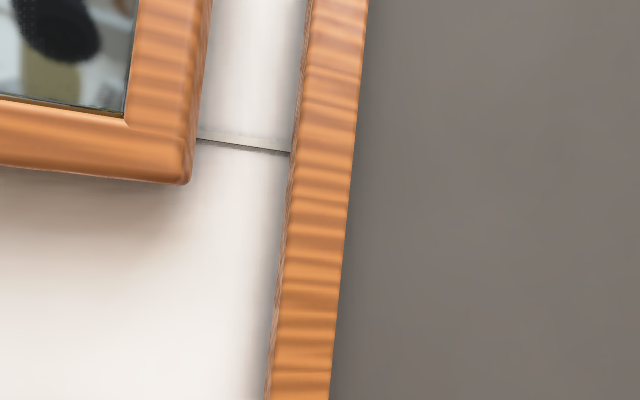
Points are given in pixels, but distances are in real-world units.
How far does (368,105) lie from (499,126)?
0.536 ft

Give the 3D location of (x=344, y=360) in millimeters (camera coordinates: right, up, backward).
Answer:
(24, -159, -268)

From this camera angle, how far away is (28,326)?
0.720 feet

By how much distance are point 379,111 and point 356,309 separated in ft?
0.665

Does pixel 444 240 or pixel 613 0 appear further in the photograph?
pixel 613 0

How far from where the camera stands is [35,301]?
22.1cm

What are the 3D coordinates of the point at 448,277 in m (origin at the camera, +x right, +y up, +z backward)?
(0.141, -0.085, -0.296)

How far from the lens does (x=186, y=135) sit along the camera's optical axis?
0.191 m

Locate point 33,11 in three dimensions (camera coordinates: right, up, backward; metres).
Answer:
(-0.191, 0.126, -0.181)

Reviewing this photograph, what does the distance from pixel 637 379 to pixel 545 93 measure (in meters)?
0.400

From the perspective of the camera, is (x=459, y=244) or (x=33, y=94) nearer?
(x=33, y=94)

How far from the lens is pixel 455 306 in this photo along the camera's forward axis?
0.298 m

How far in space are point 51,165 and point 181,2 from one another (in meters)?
0.136

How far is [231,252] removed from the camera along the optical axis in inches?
10.08

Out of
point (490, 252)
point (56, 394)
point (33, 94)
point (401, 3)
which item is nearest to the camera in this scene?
point (33, 94)

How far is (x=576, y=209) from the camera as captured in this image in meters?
0.340

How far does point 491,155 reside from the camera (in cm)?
31.1

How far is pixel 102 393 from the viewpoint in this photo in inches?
9.09

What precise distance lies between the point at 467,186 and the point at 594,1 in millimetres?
312

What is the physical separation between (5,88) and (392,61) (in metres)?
0.309

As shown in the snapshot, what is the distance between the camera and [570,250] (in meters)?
0.337

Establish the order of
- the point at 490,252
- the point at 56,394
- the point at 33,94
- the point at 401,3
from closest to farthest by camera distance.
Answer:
the point at 33,94 → the point at 56,394 → the point at 401,3 → the point at 490,252

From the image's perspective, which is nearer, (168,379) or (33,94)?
(33,94)
